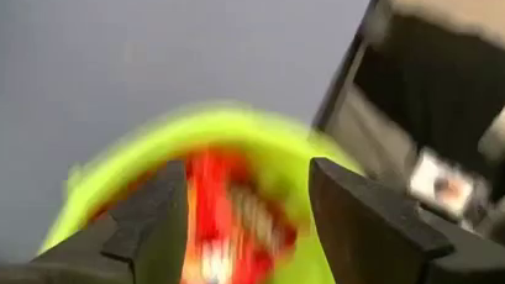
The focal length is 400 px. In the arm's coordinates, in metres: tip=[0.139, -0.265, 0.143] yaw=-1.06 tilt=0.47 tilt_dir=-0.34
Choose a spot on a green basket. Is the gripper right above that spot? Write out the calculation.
Green basket: at (177, 135)
Where the gripper would land: (138, 130)
Gap right in the image ≈ -0.007 m, after correcting for the viewing angle (in raw pixels, the point is right of the landing spot)
Gap up in the image ≈ 0.008 m
Image right, in the arm's axes = (cos(yaw), sin(yaw)) = (cos(-1.06), sin(-1.06)) = (0.489, -0.872)
Image up, in the arm's axes = (-sin(yaw), cos(yaw)) = (0.872, 0.489)
Move = gap right * image right + gap up * image up = -0.007 * (0.489, -0.872) + 0.008 * (0.872, 0.489) = (0.004, 0.010) m
Target = tip + move = (0.139, -0.265) + (0.004, 0.010) = (0.143, -0.255) m
Length of the move = sqrt(0.004^2 + 0.010^2) = 0.011 m
Lined up (within 0.02 m)? 0.011 < 0.02, so yes
